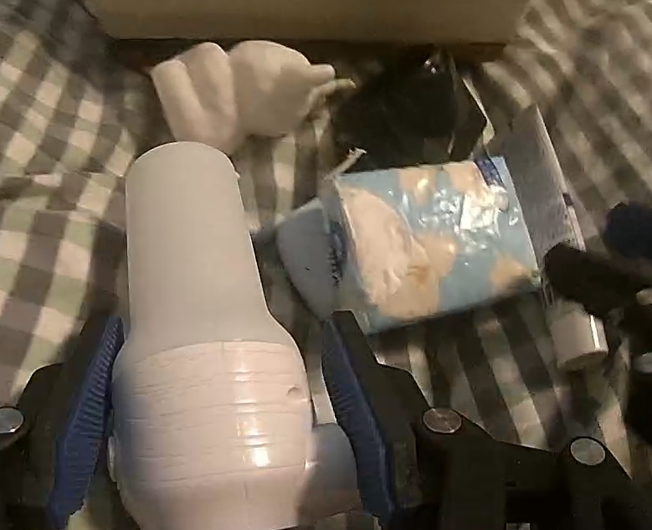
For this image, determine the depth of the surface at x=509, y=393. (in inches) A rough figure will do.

around 7 inches

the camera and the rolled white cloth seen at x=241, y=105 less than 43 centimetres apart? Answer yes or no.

yes

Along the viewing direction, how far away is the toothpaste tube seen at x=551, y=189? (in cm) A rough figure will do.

around 19 centimetres

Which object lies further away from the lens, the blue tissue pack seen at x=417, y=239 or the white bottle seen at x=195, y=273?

the blue tissue pack

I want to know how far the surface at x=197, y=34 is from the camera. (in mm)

around 208 millimetres

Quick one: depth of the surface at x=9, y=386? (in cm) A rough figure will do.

around 10 centimetres

